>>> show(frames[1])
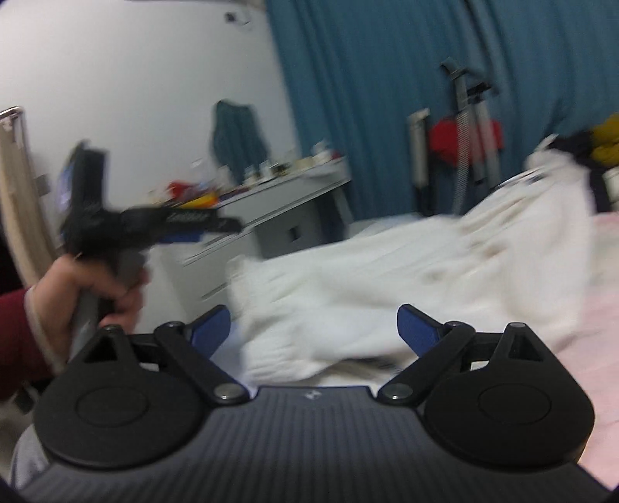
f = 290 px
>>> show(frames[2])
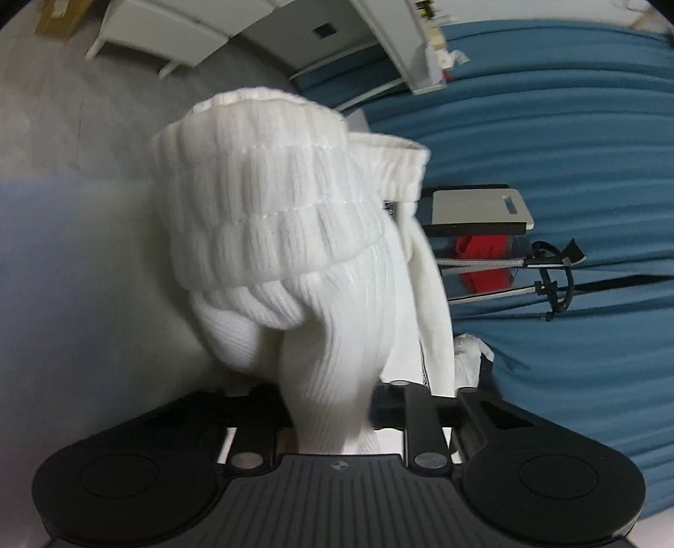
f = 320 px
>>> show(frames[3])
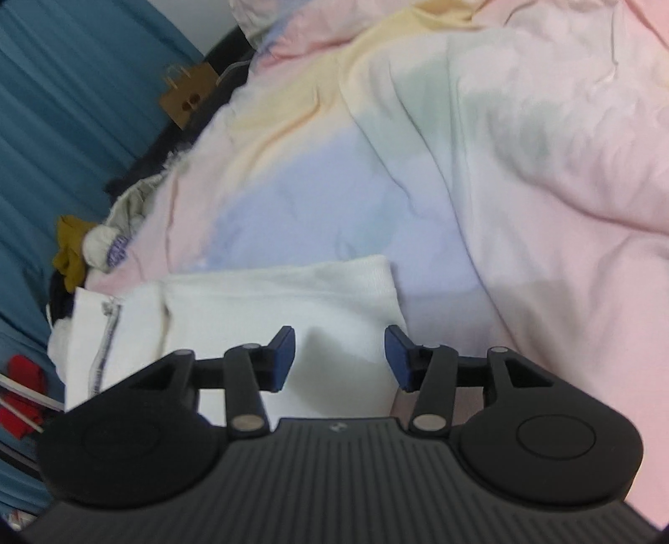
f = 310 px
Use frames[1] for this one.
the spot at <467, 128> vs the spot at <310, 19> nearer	spot at <467, 128>
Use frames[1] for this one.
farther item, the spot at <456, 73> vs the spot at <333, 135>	spot at <333, 135>
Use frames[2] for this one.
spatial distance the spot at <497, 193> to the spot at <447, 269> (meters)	0.45
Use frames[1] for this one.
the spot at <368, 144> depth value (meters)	1.86
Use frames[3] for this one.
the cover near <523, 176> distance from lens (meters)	0.15
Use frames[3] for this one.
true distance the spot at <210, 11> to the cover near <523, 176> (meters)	1.64
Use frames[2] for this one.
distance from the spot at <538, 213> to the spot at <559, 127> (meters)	0.52
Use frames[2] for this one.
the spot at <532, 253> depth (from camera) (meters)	1.26
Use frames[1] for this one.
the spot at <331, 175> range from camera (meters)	1.89
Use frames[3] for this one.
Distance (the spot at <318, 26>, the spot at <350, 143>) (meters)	0.35
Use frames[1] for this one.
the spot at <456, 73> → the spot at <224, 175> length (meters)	1.56
